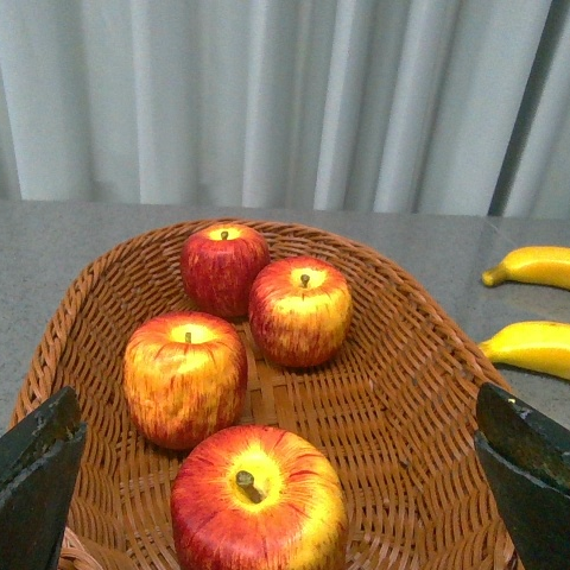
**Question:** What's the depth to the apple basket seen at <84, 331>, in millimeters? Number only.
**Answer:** 298

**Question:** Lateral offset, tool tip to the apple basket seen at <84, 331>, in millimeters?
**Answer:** 98 left

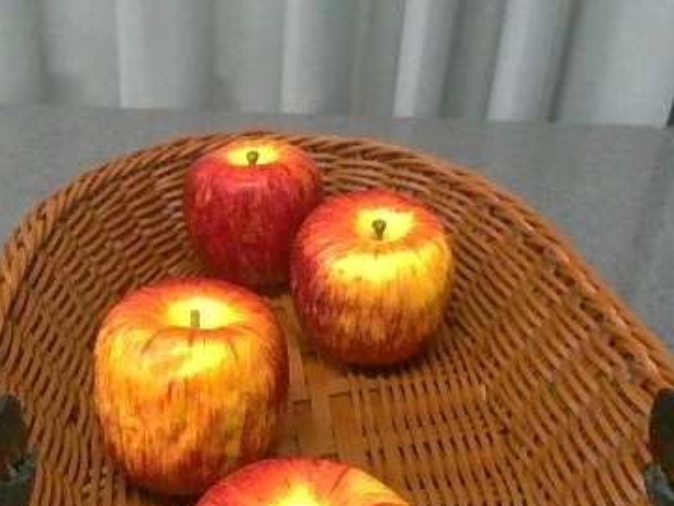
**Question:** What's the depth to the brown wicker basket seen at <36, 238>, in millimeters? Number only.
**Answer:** 321

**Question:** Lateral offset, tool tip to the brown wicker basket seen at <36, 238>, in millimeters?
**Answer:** 104 left

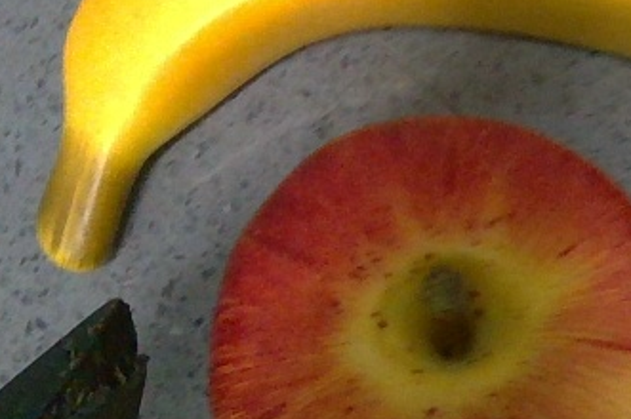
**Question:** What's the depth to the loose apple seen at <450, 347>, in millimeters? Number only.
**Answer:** 96

